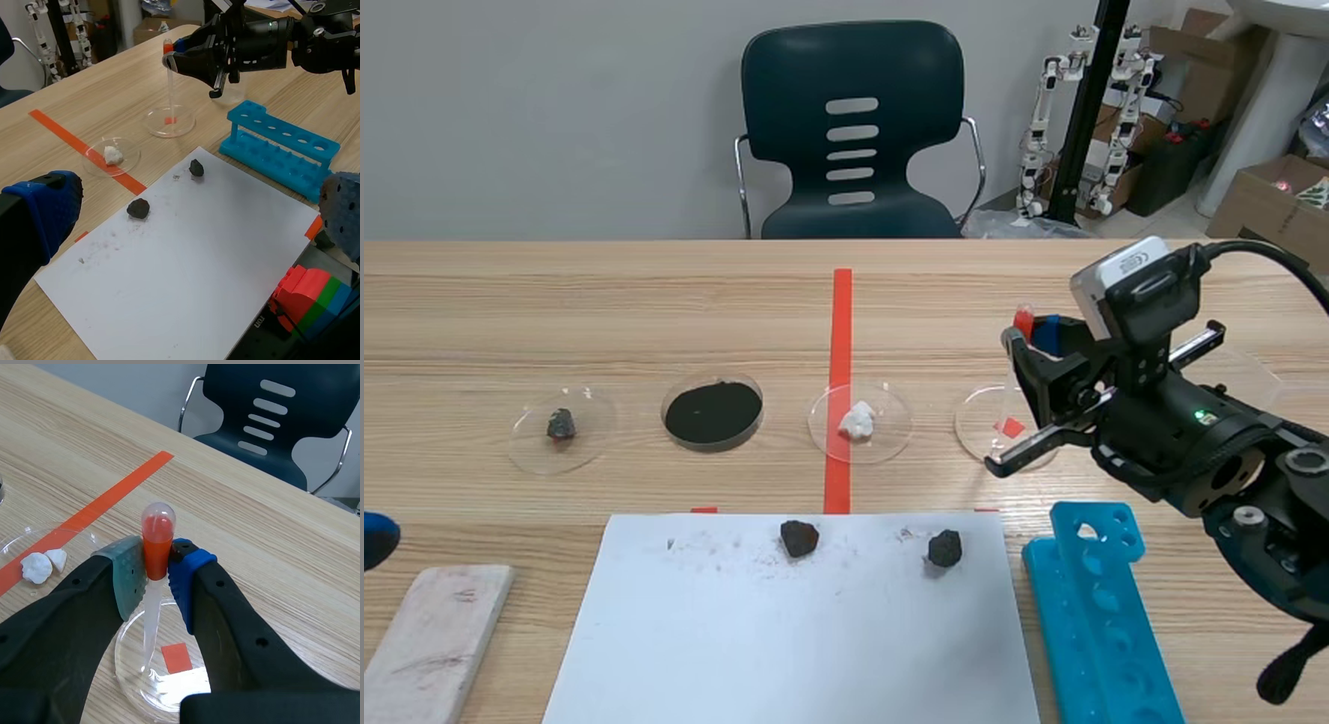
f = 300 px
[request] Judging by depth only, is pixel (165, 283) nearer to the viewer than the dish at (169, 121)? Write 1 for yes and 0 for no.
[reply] 1
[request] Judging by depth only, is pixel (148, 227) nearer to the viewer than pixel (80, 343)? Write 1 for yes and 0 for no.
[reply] 0
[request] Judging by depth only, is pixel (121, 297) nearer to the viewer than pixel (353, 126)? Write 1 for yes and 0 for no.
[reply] 1
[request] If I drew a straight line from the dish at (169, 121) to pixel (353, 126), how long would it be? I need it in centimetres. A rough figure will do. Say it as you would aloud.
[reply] thirty-two centimetres
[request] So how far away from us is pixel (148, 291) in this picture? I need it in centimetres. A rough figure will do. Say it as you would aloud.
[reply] thirty-one centimetres
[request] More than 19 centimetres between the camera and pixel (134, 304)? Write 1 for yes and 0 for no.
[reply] 1
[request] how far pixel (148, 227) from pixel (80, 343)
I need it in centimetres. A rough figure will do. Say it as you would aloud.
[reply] fifteen centimetres
